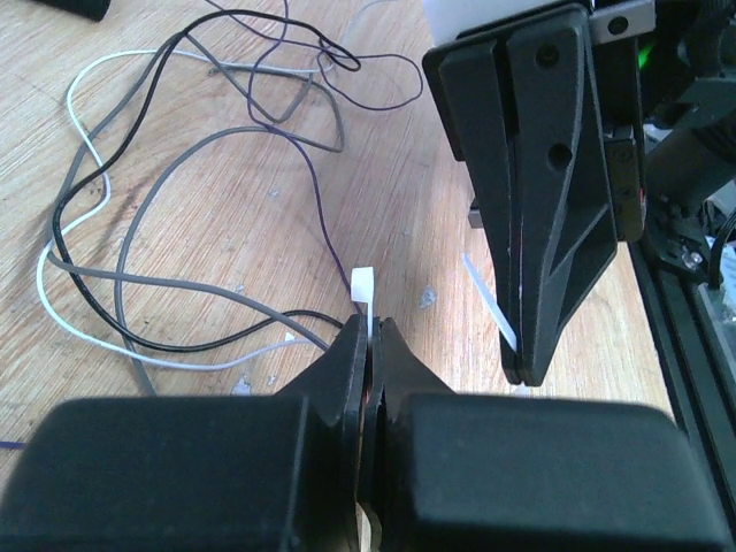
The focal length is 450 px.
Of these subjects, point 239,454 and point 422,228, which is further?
point 422,228

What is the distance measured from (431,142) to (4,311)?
28.6 cm

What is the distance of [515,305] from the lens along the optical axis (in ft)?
0.526

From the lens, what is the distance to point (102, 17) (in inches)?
11.70

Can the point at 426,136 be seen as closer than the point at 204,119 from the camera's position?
No

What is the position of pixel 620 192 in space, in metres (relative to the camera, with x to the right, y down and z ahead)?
(0.101, -0.034, 0.180)

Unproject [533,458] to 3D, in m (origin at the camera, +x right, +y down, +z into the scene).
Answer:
(0.012, 0.013, 0.032)

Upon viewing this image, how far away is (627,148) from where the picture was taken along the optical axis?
0.167 m

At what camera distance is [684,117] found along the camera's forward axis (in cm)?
23.9

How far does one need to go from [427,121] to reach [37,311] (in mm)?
293

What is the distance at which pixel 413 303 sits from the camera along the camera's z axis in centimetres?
25.3

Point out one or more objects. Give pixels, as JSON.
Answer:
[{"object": "zip tie", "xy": [363, 284]}]

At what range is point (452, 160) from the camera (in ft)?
1.134

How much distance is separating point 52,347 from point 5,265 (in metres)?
0.045

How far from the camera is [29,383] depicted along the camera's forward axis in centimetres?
16.7

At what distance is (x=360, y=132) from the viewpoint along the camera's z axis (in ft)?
1.065

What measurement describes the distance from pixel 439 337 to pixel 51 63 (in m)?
0.275

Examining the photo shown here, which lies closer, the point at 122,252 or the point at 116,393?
the point at 116,393
